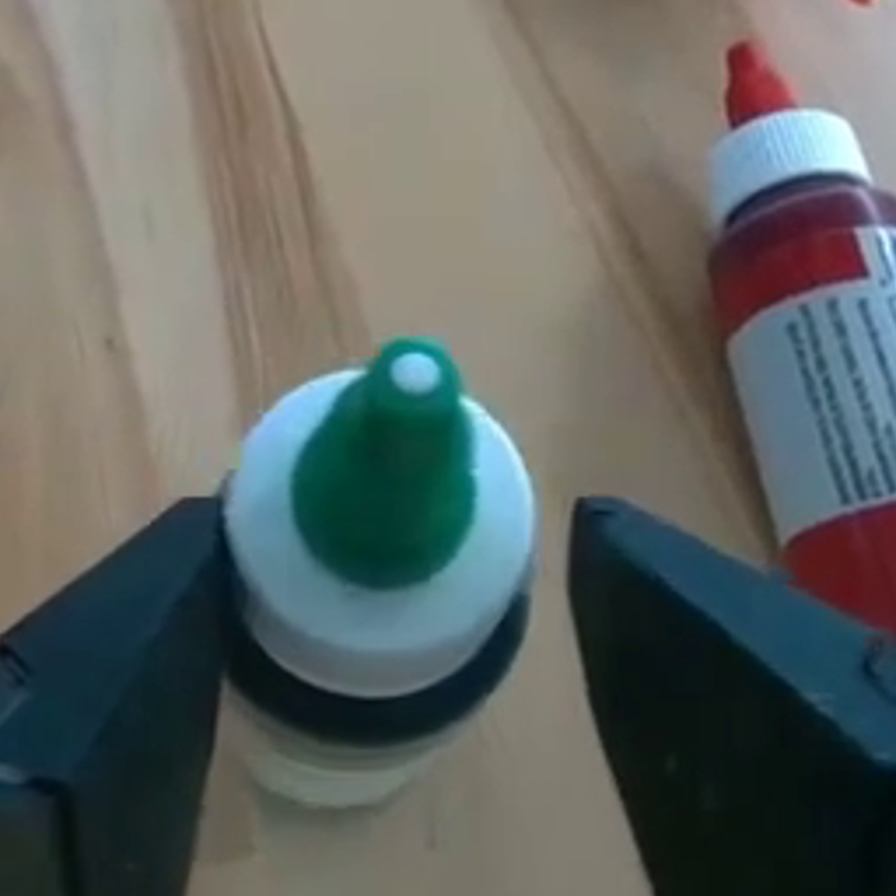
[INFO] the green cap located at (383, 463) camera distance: 88 millimeters
